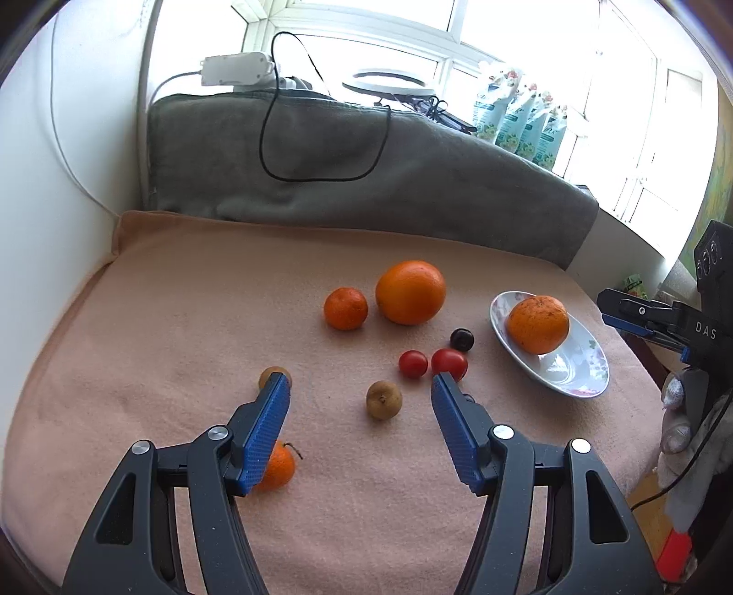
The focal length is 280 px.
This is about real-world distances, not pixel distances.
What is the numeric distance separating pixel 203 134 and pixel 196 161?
4.0cm

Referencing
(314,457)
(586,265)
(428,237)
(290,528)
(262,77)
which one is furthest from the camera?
(586,265)

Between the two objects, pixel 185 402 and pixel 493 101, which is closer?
pixel 185 402

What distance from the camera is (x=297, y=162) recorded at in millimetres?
320

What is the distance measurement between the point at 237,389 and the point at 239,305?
9.6 centimetres

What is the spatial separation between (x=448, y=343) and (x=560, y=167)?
1.523 m

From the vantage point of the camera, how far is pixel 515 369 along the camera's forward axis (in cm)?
26.1

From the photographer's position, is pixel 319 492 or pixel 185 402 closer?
pixel 319 492

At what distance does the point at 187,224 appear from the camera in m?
0.327

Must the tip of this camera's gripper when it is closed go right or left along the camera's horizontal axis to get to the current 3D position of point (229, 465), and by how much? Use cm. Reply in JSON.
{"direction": "left", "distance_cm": 3.7}

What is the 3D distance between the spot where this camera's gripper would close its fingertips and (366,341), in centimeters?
12.9

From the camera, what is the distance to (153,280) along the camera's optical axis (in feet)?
0.837

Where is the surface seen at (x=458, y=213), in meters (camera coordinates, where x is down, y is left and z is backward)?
(-0.140, -0.152, -0.404)

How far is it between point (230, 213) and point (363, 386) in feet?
0.994

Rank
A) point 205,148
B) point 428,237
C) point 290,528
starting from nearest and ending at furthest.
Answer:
point 290,528 → point 205,148 → point 428,237

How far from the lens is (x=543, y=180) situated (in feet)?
1.248

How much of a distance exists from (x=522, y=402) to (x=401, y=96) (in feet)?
1.975

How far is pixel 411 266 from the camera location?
0.265 m

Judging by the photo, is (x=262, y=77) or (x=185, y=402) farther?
(x=262, y=77)

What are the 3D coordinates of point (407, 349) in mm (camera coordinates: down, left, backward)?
(43, -43, -260)

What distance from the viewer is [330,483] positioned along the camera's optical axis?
0.151 metres

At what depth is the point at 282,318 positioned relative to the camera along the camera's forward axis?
10.22 inches

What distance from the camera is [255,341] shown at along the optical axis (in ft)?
0.760

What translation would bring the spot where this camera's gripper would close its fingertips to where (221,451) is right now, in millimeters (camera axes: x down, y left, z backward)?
(8, 40, 64)

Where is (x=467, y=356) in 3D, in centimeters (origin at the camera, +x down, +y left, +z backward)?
(5.2, -10.7, -26.6)

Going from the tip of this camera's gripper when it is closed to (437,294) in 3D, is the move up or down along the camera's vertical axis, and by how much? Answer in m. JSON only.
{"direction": "up", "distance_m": 0.045}

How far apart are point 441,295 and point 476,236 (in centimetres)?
23.7
